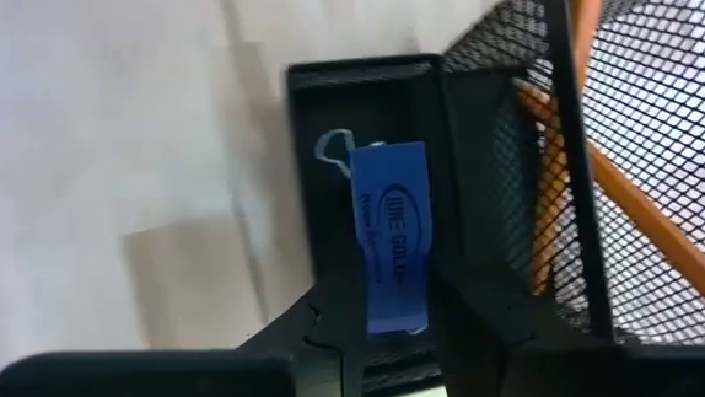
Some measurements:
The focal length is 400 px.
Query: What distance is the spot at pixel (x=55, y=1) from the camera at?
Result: 15cm from the camera.
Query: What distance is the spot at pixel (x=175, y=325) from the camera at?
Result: 16cm from the camera.
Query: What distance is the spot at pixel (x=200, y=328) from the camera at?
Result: 16cm from the camera.
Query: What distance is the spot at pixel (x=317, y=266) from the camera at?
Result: 16cm from the camera.
